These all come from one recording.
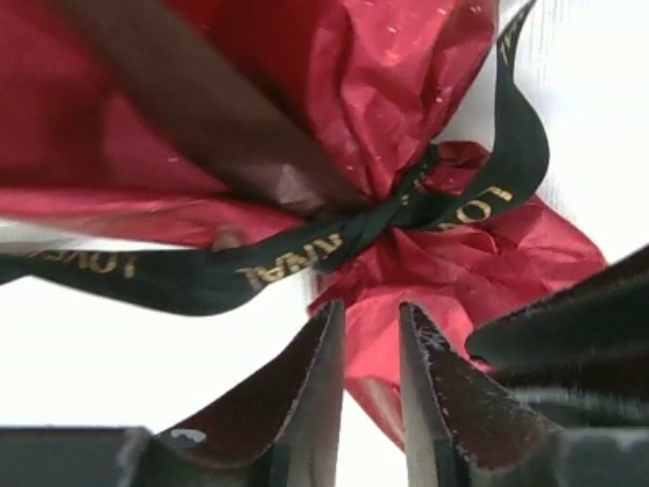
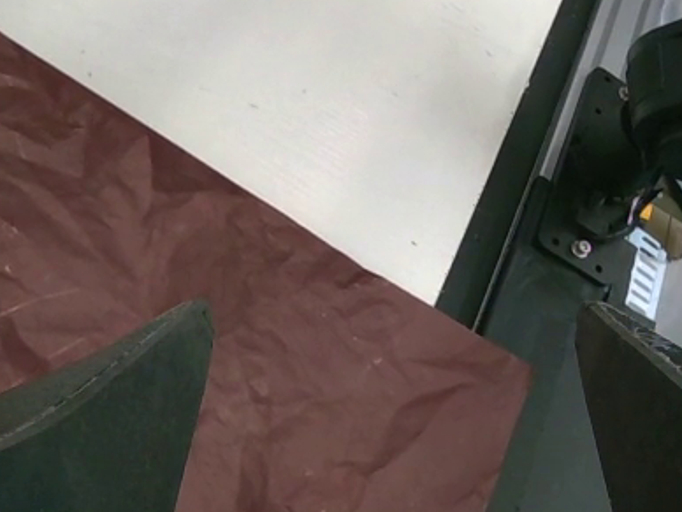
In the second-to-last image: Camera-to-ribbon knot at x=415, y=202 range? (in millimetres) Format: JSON {"value_mm": 207}
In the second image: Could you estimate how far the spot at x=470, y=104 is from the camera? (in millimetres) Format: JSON {"value_mm": 529}
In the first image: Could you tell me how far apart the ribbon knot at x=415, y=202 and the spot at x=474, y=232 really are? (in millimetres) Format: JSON {"value_mm": 25}
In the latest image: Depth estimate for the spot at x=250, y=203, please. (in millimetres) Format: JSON {"value_mm": 427}
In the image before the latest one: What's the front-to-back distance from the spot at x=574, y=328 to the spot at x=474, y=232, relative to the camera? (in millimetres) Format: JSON {"value_mm": 73}
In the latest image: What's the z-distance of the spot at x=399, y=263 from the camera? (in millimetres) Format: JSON {"value_mm": 459}
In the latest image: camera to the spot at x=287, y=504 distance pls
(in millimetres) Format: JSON {"value_mm": 381}
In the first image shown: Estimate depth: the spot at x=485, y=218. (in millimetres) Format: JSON {"value_mm": 214}
